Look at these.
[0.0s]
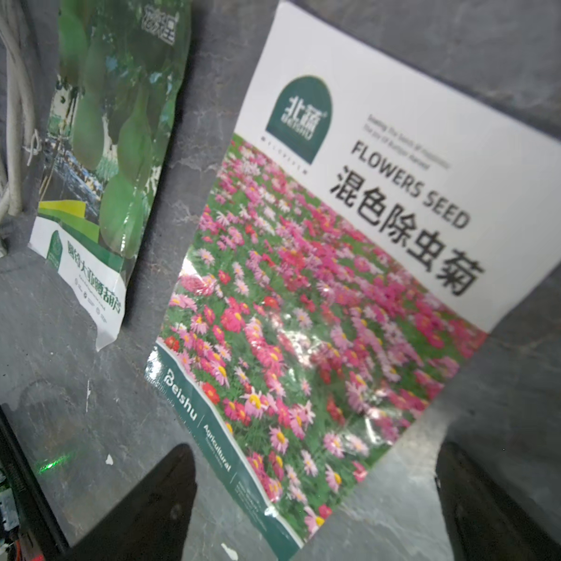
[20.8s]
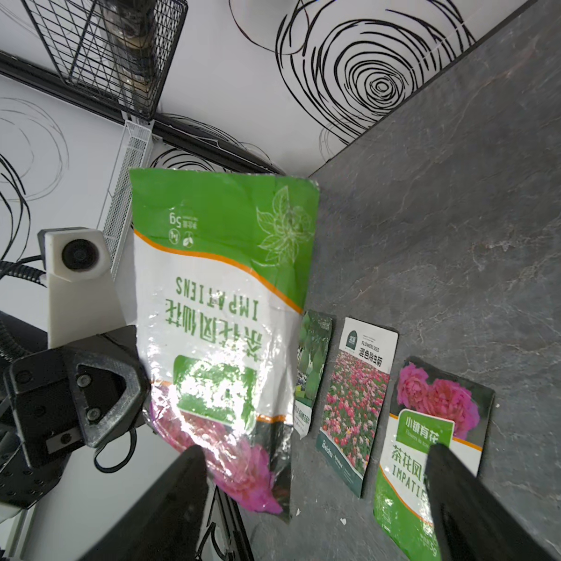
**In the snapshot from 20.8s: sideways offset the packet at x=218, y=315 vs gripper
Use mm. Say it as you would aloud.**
Left forty-six millimetres.

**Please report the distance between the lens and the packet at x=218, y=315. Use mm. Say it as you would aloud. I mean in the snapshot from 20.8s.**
One hundred forty millimetres.

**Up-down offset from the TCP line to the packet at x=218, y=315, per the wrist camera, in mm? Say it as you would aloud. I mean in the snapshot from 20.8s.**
Up twelve millimetres.

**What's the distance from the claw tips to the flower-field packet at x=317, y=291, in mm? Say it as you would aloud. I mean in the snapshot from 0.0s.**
Fifty millimetres.

